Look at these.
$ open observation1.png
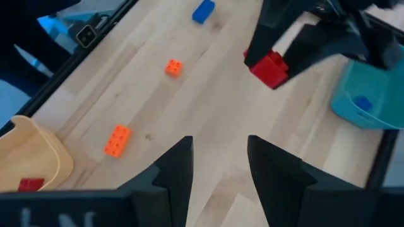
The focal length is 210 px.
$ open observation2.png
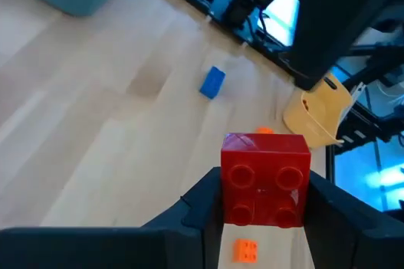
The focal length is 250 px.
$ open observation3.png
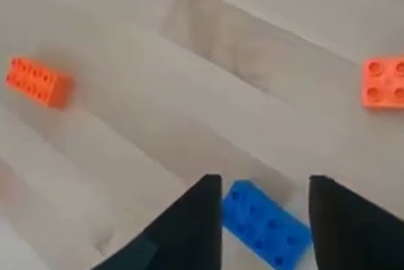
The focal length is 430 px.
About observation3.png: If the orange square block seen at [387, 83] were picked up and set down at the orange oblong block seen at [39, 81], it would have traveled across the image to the left.
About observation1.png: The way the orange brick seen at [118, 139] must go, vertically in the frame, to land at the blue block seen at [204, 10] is up.
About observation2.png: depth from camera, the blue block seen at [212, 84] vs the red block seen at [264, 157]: farther
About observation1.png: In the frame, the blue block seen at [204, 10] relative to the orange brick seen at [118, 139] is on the right.
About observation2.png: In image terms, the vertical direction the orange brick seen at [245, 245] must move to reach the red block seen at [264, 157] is up.
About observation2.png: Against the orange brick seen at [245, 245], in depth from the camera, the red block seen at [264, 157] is closer.
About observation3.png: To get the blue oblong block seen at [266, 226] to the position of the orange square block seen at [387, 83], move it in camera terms 75 mm right, 95 mm up and 17 mm back.
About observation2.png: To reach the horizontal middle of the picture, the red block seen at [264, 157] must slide left.
